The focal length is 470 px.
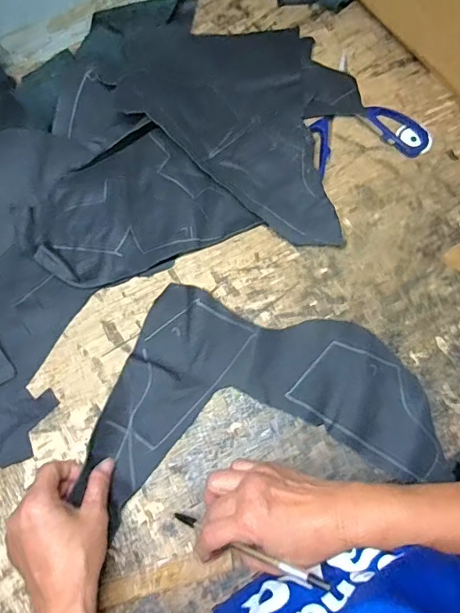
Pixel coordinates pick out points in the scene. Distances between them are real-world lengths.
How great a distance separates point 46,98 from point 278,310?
34.0 cm

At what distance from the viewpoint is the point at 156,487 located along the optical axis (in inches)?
16.55

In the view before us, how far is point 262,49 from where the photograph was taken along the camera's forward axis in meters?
0.557

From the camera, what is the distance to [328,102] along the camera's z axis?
53.2cm

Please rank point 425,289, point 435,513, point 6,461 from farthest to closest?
point 425,289 > point 6,461 > point 435,513

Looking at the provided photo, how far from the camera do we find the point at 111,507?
1.332 feet

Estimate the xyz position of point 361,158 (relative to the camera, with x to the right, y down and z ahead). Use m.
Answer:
(0.147, -0.165, 0.524)

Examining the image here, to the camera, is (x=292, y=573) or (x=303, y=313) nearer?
(x=292, y=573)

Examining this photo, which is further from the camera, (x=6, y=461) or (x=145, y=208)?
(x=145, y=208)

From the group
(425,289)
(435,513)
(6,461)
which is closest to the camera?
(435,513)

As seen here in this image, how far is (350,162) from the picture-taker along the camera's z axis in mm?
521

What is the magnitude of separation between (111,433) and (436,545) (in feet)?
0.900

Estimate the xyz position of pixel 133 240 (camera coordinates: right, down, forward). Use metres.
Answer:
(-0.099, -0.068, 0.483)

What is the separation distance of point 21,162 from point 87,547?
37.7cm

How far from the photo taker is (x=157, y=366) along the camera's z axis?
0.445m

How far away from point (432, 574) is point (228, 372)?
23.7cm

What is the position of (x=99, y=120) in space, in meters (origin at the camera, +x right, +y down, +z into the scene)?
(-0.144, -0.205, 0.518)

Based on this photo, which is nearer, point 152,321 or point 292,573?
point 292,573

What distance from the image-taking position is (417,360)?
0.455 metres

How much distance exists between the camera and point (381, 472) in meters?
0.422

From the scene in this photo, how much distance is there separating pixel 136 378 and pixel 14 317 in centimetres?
13.9

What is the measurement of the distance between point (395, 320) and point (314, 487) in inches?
7.55

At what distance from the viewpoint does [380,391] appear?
0.444m
